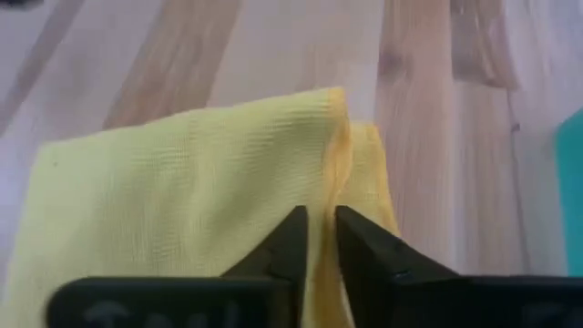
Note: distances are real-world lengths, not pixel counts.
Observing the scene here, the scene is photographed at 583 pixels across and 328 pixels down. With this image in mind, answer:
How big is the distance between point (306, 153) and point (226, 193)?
35mm

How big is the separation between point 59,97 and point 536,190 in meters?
0.243

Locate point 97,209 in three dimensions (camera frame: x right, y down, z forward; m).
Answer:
(-0.077, 0.017, 0.116)

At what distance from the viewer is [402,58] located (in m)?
0.170

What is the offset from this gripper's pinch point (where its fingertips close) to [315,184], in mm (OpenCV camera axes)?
(-2, -11, 4)

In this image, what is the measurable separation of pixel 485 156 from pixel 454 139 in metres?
0.018

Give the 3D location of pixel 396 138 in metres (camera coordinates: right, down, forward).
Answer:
(0.053, -0.014, 0.151)

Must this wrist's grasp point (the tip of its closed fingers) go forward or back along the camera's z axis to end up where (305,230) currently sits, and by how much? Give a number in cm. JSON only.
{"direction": "back", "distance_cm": 2.7}

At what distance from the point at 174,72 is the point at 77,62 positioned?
5.2 centimetres

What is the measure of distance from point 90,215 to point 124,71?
3.22 inches

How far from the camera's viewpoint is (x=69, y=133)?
0.142 metres

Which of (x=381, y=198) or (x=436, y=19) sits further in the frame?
(x=436, y=19)

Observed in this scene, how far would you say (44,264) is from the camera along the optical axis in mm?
111

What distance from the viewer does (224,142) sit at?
0.389ft

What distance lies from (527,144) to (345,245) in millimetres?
130

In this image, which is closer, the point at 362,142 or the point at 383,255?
the point at 383,255

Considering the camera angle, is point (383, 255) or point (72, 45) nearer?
point (383, 255)

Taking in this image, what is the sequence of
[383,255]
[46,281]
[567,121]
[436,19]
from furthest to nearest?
[436,19], [567,121], [46,281], [383,255]

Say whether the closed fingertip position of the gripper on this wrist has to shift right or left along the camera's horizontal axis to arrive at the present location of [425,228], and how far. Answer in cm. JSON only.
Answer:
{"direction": "right", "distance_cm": 5.0}

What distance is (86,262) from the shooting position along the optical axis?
0.111 m

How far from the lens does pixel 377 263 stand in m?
0.066

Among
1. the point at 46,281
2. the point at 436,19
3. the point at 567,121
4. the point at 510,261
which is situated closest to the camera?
the point at 46,281

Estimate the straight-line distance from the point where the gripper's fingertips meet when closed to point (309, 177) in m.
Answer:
0.015

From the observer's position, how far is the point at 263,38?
0.557ft

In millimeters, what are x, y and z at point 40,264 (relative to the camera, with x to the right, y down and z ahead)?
(-96, 38, 111)

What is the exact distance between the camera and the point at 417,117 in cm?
15.6

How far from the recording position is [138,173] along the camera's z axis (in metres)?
0.119
